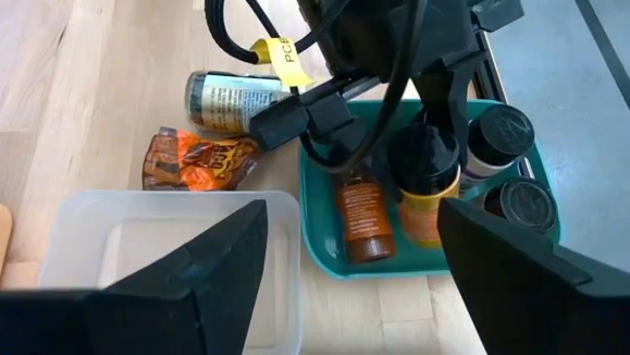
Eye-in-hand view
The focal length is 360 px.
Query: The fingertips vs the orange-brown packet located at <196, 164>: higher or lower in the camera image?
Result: lower
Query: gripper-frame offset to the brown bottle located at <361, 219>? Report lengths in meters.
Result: right: 0.029 / down: 0.101 / forward: 0.173
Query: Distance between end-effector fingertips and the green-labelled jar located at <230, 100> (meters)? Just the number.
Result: 0.247
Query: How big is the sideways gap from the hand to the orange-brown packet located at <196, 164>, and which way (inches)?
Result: left: 4.9
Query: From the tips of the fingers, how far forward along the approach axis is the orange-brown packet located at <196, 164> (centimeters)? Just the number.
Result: 22.0
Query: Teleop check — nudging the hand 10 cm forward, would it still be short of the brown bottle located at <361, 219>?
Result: yes
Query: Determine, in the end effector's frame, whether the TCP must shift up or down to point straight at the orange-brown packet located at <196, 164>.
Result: down
